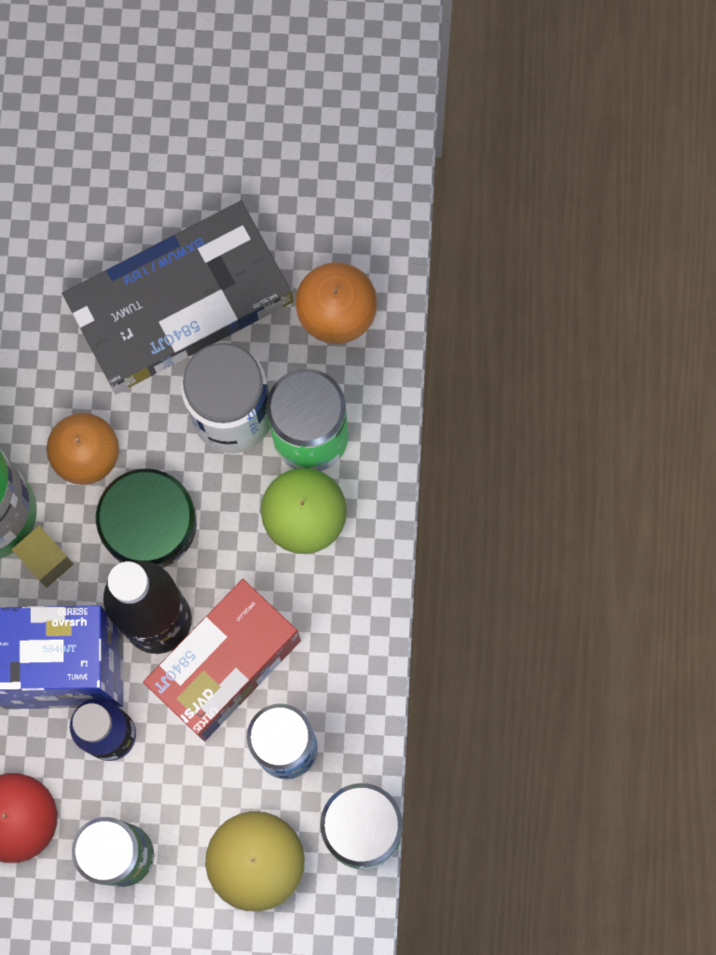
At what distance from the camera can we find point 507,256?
2.714m

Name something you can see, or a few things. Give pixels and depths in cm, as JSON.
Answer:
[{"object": "bottle", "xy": [146, 606], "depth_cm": 181.4}]

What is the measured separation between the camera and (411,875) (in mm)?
2581

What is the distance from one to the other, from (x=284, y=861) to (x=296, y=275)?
520mm

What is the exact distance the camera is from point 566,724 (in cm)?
261.0

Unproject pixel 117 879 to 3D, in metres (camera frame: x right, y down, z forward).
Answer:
(-0.190, 0.318, 1.821)

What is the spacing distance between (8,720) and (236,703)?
200 millimetres

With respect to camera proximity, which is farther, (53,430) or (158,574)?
(53,430)

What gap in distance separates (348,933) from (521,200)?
108.0 centimetres

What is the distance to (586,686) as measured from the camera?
2.618m

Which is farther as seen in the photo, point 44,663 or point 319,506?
point 319,506

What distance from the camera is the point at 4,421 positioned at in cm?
202.7

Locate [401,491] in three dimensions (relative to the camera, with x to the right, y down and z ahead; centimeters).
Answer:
(3.8, 1.2, 201.0)

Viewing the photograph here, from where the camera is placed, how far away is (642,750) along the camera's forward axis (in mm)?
2604

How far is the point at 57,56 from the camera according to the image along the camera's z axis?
82.27 inches

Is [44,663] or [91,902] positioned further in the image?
[91,902]

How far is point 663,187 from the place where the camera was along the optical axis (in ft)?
8.949

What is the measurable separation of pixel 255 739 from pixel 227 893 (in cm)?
14.3
